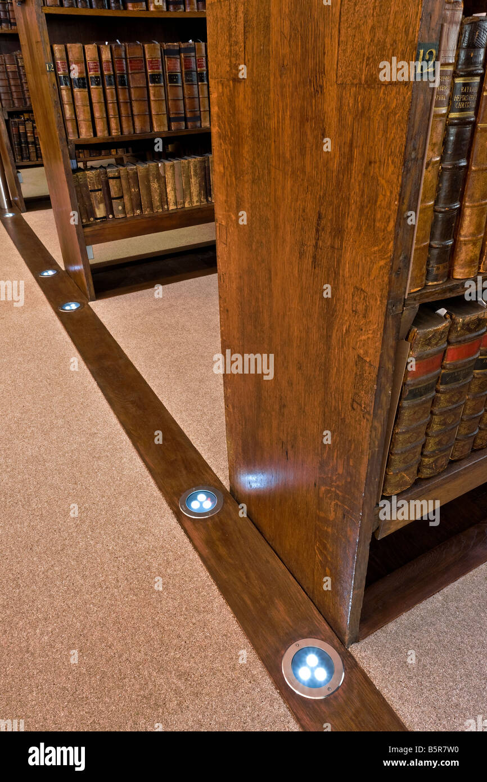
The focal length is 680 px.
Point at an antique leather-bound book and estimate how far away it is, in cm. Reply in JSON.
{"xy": [415, 399], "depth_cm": 124.2}
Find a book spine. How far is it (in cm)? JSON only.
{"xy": [80, 90], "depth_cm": 237.2}
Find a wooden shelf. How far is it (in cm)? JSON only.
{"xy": [122, 13], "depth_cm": 235.9}
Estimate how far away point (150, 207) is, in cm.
268.7
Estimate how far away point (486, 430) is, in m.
1.42
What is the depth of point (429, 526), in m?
1.65
